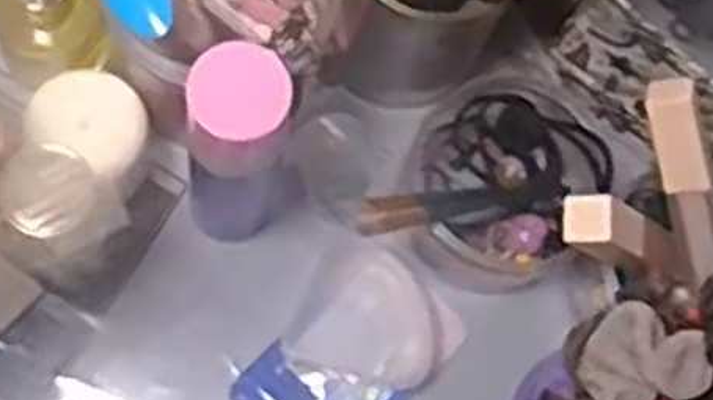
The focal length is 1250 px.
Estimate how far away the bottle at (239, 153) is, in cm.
49.2
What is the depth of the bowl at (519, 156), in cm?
55.1
